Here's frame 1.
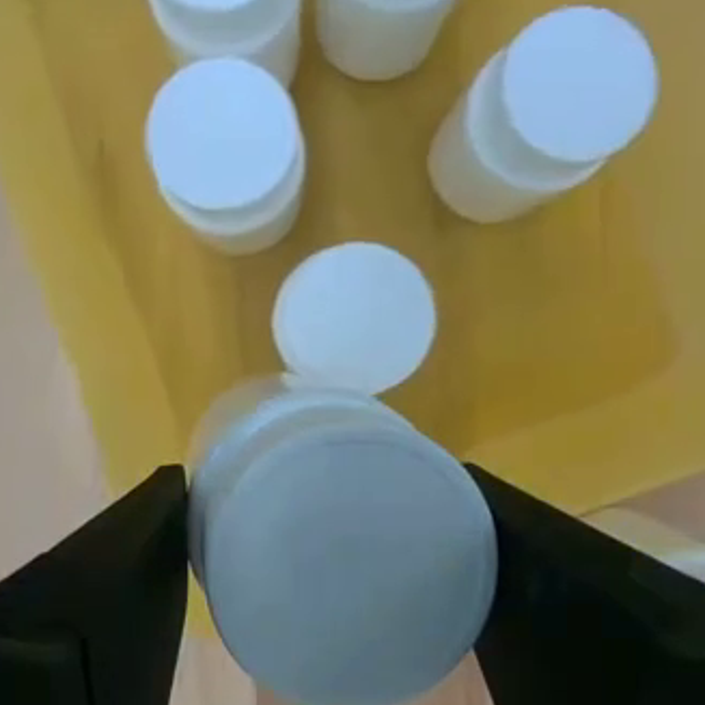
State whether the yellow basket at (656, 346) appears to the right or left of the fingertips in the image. Right.
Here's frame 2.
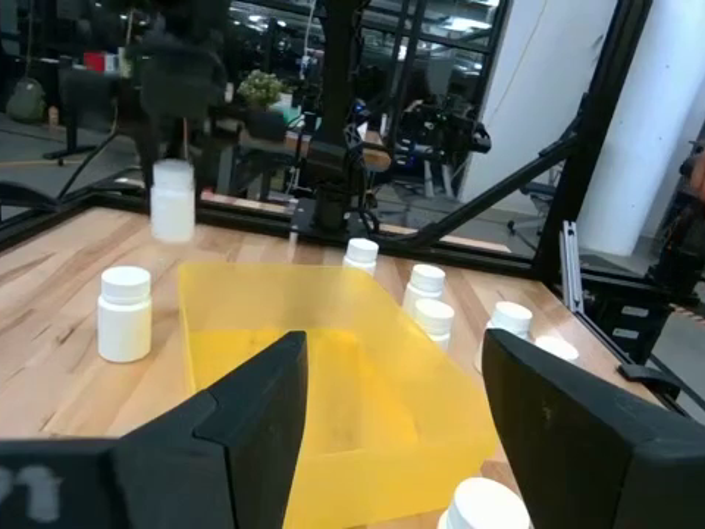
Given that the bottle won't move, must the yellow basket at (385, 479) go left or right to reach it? Left.
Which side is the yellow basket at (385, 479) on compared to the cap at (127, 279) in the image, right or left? Right.
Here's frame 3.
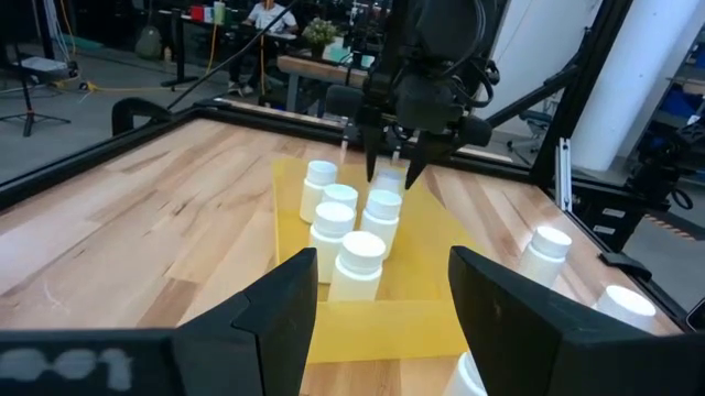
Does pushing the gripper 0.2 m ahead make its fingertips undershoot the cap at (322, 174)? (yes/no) Yes.
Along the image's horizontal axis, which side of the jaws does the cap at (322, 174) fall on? Left.
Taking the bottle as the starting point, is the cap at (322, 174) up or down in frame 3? Up.
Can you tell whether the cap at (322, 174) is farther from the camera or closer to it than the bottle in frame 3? Farther.
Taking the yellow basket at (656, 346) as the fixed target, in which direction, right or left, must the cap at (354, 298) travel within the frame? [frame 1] Right.
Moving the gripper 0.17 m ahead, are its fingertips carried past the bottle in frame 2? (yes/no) No.
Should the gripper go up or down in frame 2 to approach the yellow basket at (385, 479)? Down.
